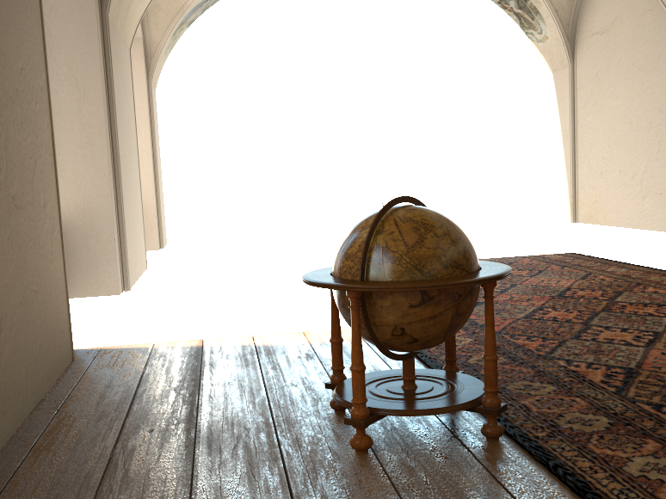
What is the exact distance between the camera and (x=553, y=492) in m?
3.72

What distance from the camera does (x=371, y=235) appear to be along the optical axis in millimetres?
4412

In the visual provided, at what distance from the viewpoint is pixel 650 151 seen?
1741 cm

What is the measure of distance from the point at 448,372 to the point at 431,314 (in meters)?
0.91

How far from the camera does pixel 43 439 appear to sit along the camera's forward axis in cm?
483

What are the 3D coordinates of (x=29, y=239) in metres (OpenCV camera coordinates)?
(-2.34, -0.08, 5.79)

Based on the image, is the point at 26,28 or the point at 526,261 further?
the point at 526,261

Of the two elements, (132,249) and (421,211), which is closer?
(421,211)

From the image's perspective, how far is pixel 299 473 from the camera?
4.09 metres

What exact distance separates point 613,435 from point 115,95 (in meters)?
9.55

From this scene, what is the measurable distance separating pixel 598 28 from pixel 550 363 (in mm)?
15535

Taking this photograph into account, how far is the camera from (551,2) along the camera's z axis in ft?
65.4

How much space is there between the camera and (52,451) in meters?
4.59

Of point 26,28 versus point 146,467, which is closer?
point 146,467

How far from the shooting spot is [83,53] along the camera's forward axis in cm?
1097

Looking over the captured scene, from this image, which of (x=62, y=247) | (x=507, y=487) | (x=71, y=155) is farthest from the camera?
(x=71, y=155)

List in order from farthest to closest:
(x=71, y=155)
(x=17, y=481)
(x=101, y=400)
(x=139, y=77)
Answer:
(x=139, y=77) > (x=71, y=155) > (x=101, y=400) > (x=17, y=481)

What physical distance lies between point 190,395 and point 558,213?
18050 millimetres

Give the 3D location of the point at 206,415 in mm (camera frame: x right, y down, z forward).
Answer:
(-875, 1142, 5200)

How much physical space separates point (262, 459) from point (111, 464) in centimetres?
88

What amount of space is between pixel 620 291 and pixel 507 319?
7.30ft

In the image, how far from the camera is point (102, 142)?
36.5 feet

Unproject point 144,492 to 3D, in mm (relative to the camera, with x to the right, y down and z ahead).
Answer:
(-985, 1268, 3910)
